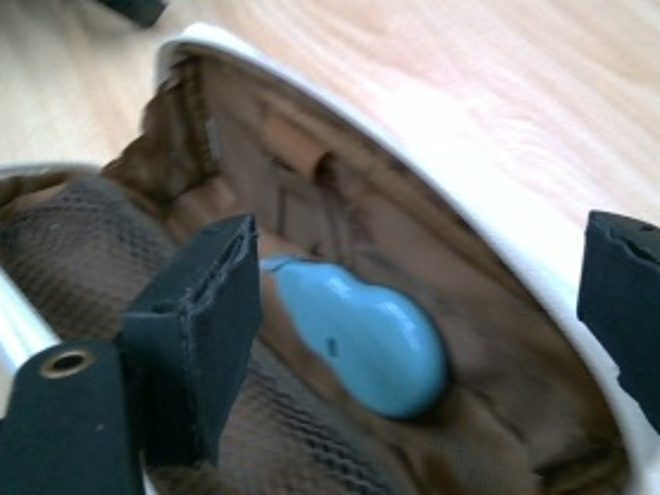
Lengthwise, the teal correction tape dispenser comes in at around 75 mm.
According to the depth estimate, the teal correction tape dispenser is 194 mm from the camera.
